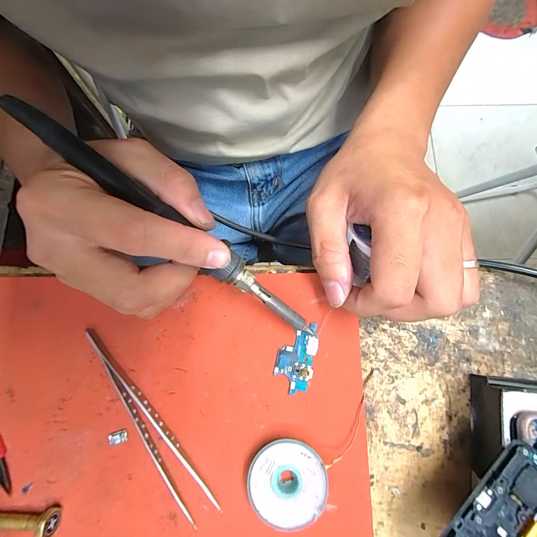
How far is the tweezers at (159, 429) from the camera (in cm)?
17.5
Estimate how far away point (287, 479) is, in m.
0.16
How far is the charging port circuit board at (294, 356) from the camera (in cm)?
18.5
